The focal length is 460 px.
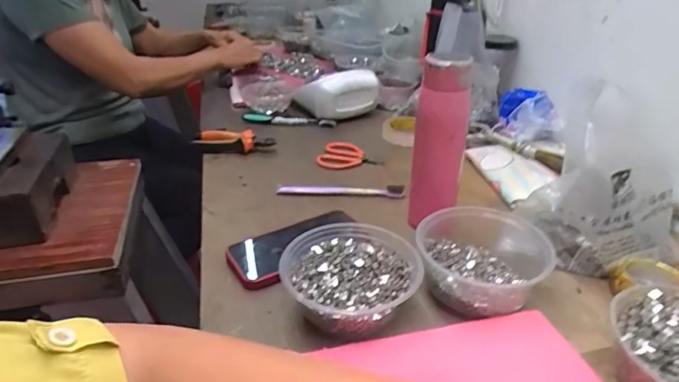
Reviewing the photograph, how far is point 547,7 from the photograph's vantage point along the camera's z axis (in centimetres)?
86.1

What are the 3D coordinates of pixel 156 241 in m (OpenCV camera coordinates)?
(-0.357, 0.099, 0.903)

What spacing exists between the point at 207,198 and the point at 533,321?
1.474 feet

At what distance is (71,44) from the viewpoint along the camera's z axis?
87.7 cm

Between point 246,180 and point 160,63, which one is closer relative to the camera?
point 246,180

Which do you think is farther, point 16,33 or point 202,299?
point 16,33

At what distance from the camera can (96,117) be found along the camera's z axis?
110.5 cm

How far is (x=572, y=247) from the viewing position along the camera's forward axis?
54.6 cm

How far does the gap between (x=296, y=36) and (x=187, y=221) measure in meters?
0.689

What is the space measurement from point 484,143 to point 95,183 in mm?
666

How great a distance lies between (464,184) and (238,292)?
417 mm

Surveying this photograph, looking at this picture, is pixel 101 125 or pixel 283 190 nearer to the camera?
pixel 283 190

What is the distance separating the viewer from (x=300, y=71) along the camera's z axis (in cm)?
121.0

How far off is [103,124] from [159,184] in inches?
8.38

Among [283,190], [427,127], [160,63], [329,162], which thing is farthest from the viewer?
[160,63]

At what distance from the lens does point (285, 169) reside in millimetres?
781

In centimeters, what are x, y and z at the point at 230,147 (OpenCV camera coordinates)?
(-18.9, -7.6, 80.6)

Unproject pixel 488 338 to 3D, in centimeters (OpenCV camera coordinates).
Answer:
(14.4, 14.2, 44.7)

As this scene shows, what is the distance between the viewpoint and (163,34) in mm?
1438

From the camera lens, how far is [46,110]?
97.9cm

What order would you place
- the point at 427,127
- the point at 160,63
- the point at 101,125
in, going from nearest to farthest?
1. the point at 427,127
2. the point at 160,63
3. the point at 101,125

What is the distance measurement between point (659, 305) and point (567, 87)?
0.492 m

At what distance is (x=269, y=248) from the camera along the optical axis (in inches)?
21.59
